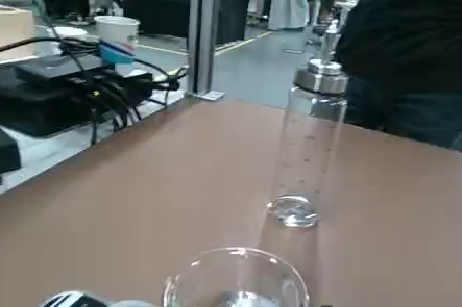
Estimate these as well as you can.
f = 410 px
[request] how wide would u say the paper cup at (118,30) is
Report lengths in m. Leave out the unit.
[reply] 0.058
